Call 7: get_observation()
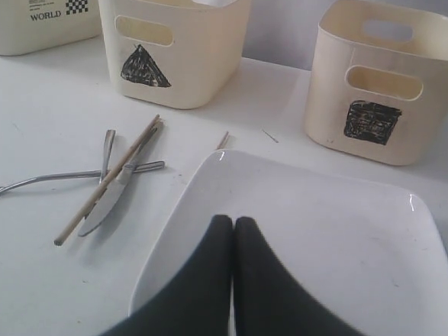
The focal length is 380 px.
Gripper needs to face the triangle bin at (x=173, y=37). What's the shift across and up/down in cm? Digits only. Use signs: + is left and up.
7.1, 2.8
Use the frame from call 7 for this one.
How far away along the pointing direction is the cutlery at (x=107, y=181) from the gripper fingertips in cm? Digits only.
24.3
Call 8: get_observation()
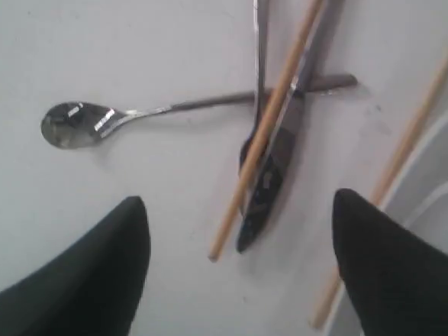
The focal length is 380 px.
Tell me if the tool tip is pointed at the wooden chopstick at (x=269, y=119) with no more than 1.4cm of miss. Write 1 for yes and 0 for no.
0
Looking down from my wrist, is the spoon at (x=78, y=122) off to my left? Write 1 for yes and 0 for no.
1
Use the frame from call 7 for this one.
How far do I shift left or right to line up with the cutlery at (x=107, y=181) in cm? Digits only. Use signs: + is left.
12.4
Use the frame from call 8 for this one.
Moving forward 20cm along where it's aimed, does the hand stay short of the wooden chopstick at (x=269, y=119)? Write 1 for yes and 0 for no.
0
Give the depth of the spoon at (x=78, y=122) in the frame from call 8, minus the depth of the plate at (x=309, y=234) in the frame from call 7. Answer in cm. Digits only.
-9.6
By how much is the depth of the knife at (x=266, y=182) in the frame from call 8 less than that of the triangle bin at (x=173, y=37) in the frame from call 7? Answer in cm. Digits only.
22.4
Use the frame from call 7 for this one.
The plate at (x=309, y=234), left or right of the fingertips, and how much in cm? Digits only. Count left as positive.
-7.6
